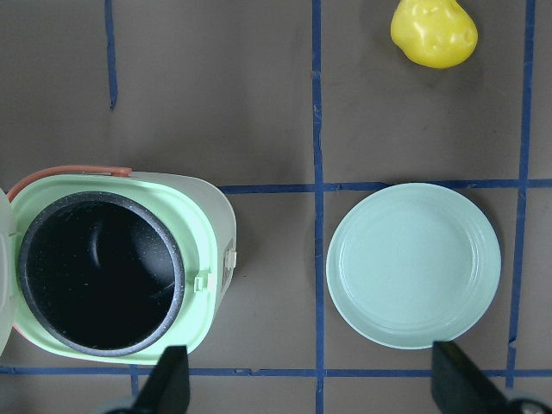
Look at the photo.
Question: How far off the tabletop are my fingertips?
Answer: 13.2 in

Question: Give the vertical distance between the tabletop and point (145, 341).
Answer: 7.2 in

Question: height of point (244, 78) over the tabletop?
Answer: 0.0 in

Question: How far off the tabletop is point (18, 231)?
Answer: 6.3 in

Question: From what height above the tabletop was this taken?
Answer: 19.1 in

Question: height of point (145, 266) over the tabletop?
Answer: 2.3 in

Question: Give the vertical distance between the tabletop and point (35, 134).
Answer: 0.0 in

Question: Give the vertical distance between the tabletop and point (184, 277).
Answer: 6.9 in

